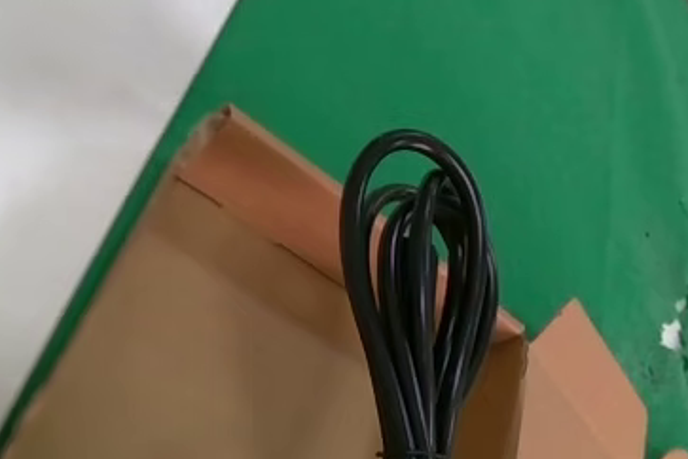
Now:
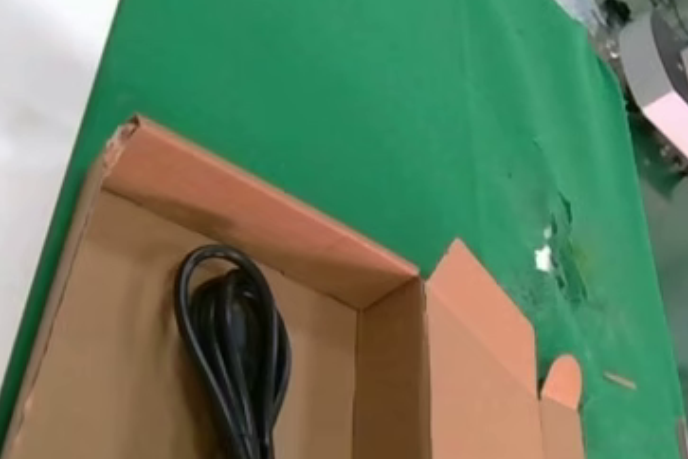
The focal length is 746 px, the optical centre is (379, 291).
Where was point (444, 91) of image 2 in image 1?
[586, 133]
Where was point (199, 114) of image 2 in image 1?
[309, 118]
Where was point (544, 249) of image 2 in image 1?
[674, 324]
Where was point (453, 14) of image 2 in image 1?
[610, 51]
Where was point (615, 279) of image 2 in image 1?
out of view
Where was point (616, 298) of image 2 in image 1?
out of view
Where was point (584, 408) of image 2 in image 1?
out of view
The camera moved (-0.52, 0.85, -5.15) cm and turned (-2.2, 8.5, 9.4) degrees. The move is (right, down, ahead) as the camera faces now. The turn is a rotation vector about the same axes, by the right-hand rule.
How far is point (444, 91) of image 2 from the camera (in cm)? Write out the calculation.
Same point in image 1: (586, 133)
Lens distortion: small
With the camera's turn undone = (586, 133) rotated by (2.2, -8.5, -9.4) degrees = (442, 85)
Disparity in y = 85 - 91 = -6 px, too small to triangulate
Estimated depth ≈ 62.7 cm
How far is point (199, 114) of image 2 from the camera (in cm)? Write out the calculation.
Same point in image 1: (309, 118)
Lens distortion: small
With the camera's turn undone = (309, 118) rotated by (2.2, -8.5, -9.4) degrees = (163, 106)
Disparity in x = 163 - 199 = -36 px
Pixels from centre = 163 - 379 = -216 px
Depth = (focal length × move right - pixels from centre × move ahead) / disparity = (746 × (-0.52) - (-216) × (-5.15)) / (-36) = (-387.92 - 1112.4) / (-36) = -1500.32 / (-36) = 41.7 cm
